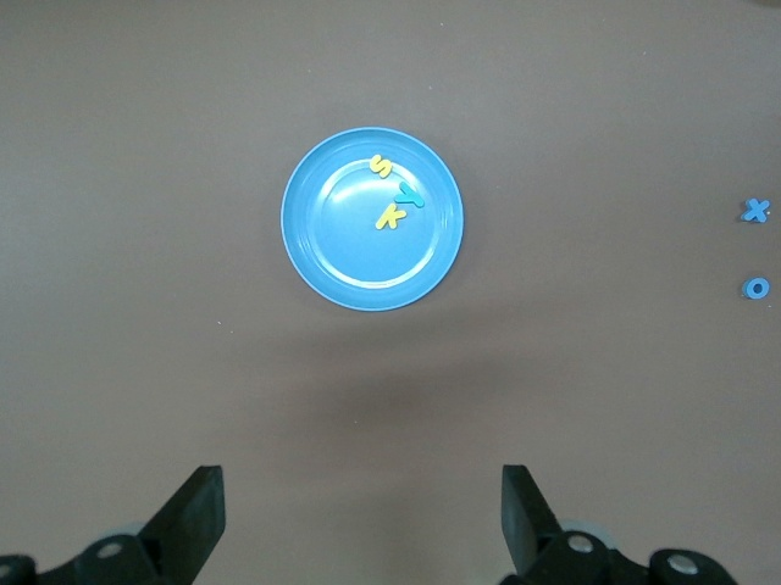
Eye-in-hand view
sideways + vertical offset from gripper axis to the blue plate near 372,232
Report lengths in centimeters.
Move 1.4 cm to the left and 10.3 cm up.

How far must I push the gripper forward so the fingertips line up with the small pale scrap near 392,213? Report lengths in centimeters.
37.3 cm more.

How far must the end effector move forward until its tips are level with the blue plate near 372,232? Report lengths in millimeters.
I'd say 375 mm.

